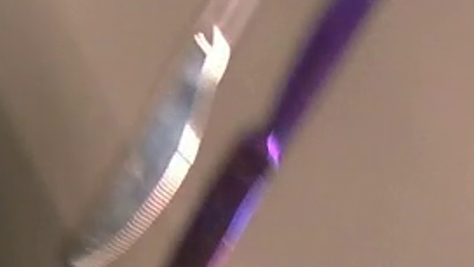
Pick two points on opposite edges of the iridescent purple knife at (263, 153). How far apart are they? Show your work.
Real size ~ 1.8 cm
Edges: (241, 140), (279, 163)
Apparent size = sqrt((279 - 241)**2 + (163 - 140)**2) = 44 px
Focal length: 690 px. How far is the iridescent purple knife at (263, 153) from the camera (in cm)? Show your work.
Depth = focal length * real size / apparent size = 690 * 1.8 / 44 = 28.2 cm
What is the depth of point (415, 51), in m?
0.279
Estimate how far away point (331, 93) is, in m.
0.282
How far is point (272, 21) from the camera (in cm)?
28.0
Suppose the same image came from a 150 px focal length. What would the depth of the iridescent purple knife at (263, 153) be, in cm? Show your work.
Depth = focal length * real size / apparent size = 150 * 1.8 / 44 = 6.1 cm
